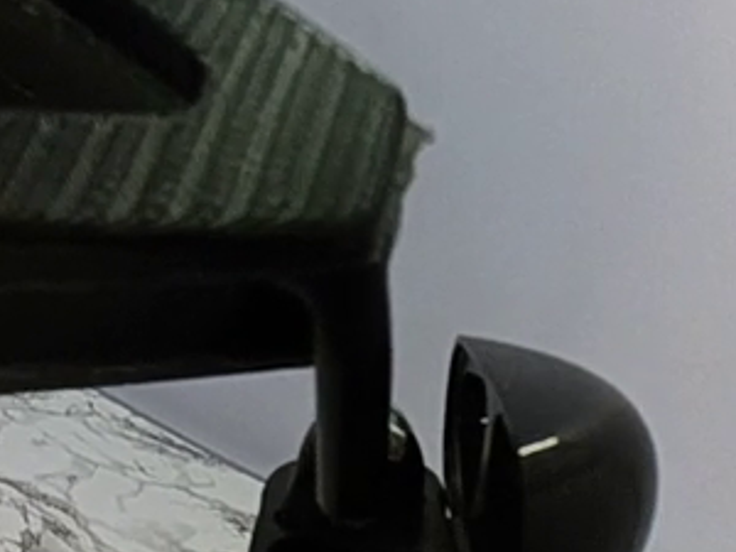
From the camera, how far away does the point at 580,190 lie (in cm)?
63.7

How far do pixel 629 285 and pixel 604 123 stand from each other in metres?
0.125

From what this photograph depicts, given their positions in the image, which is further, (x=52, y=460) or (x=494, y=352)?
(x=52, y=460)

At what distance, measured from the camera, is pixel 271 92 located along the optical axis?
0.059 meters

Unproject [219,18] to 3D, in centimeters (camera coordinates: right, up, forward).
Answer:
(-1.1, 1.9, 6.0)

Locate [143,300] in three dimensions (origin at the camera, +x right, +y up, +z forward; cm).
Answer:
(-2.0, -0.2, 7.3)

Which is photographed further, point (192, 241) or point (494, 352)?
point (494, 352)

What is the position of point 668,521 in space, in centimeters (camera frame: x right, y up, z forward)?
(23.1, -19.3, 61.1)

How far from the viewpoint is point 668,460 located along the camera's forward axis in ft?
2.007

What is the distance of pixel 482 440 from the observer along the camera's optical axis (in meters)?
0.082

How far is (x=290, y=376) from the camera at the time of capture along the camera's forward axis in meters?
0.746

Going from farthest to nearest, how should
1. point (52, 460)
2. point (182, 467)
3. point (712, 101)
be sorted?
point (182, 467)
point (52, 460)
point (712, 101)

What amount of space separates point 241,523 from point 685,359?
0.361m

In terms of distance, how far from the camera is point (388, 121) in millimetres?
61

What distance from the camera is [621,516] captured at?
71 mm

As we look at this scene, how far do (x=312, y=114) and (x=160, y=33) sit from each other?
13mm

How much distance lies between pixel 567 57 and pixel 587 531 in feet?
2.017

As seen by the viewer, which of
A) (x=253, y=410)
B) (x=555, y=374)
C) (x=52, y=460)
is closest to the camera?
(x=555, y=374)

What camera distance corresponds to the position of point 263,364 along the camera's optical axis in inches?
2.89

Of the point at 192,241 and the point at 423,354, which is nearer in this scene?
the point at 192,241

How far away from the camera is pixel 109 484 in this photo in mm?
632

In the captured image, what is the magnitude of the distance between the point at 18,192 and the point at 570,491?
50 mm

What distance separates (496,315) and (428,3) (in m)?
0.266
